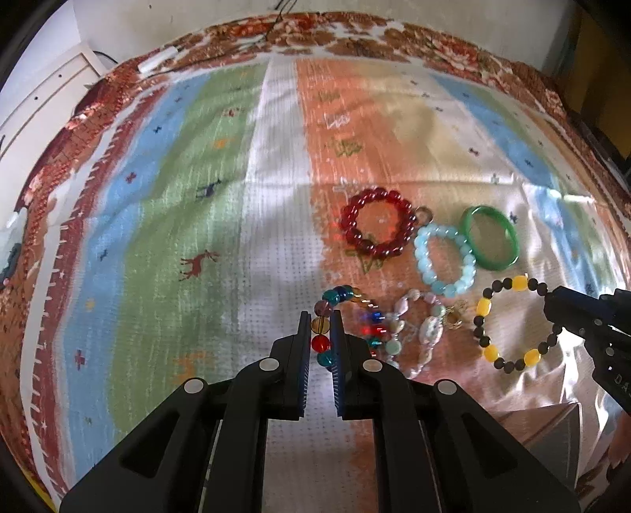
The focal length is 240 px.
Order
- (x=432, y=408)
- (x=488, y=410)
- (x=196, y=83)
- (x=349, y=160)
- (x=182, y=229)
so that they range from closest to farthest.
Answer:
(x=432, y=408) < (x=488, y=410) < (x=182, y=229) < (x=349, y=160) < (x=196, y=83)

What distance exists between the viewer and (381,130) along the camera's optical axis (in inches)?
10.73

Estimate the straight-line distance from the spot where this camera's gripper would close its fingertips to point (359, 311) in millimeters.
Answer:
48

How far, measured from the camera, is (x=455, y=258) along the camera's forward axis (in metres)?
0.193

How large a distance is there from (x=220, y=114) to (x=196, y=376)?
1.094 ft

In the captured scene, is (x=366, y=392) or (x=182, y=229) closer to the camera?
(x=366, y=392)

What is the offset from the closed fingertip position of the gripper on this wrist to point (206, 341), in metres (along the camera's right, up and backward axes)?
(-0.079, -0.022, -0.020)

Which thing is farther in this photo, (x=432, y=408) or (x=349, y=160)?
(x=349, y=160)

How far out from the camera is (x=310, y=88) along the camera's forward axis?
1.056ft

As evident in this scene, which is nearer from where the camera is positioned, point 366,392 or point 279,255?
point 366,392

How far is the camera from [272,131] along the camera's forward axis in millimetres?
263

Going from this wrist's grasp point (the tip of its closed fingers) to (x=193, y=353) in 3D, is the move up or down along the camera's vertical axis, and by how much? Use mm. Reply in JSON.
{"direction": "down", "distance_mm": 31}

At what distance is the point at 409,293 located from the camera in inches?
6.90

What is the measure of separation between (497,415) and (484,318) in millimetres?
87

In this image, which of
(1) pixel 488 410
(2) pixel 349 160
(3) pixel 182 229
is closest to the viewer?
(1) pixel 488 410

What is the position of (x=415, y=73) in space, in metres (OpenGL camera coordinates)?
(0.218, 0.425, -0.398)

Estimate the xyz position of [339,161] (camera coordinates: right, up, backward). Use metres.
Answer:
(0.021, 0.105, -0.241)

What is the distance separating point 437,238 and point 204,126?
32.3cm

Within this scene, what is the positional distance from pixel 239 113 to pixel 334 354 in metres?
0.337

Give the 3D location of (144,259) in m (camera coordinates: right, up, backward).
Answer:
(-0.159, 0.001, -0.179)

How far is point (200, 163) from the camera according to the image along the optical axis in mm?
234

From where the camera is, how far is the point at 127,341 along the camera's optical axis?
0.143 m

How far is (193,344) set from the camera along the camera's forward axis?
0.149 metres

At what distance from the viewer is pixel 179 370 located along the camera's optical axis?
138 mm

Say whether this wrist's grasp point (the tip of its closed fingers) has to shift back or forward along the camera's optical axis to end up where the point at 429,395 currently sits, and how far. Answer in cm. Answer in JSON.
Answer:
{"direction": "back", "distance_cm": 6.5}

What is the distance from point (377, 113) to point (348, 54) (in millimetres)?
333

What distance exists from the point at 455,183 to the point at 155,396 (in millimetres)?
346
